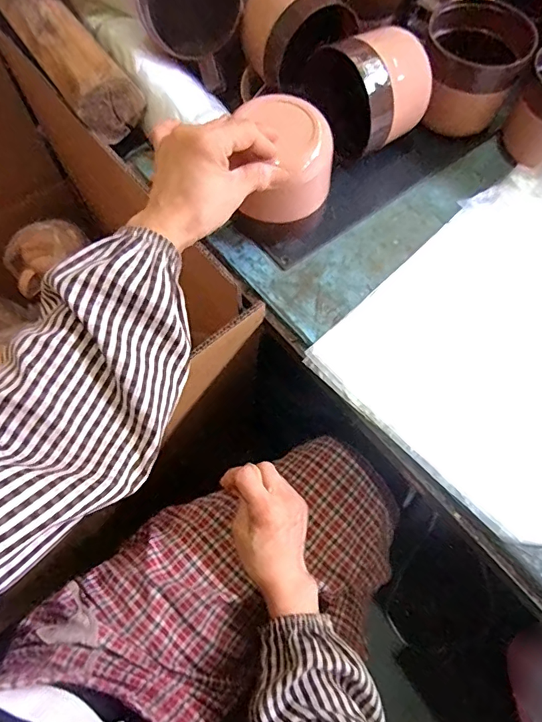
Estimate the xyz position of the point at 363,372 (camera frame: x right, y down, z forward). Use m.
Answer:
(0.088, 0.011, 0.452)

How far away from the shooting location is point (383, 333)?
1.537 ft

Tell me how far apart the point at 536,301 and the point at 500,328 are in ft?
0.157

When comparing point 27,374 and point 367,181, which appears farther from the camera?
point 367,181

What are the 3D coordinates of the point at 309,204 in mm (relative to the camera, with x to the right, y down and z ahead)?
(38, -152, 466)

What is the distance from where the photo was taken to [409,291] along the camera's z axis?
1.585ft

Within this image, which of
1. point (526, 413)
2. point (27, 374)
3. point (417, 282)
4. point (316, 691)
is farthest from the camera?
point (417, 282)

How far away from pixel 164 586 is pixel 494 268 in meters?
0.454

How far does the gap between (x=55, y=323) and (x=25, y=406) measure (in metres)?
0.068

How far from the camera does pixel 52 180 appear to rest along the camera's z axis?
0.803m

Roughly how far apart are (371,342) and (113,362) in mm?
244

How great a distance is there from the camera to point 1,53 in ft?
2.022

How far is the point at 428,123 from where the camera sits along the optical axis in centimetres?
53.5

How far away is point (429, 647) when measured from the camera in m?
0.883

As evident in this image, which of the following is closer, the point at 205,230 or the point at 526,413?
the point at 205,230

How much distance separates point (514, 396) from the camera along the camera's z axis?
45.0cm

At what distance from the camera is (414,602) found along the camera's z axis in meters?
0.904

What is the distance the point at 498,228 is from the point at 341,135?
7.54 inches

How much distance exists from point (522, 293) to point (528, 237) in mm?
63

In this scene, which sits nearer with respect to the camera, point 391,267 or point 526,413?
point 526,413

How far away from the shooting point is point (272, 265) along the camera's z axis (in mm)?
491

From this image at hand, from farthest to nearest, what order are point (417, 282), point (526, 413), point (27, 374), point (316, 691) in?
point (417, 282) → point (526, 413) → point (316, 691) → point (27, 374)

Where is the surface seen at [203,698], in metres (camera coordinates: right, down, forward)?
(-0.060, 0.296, 0.405)
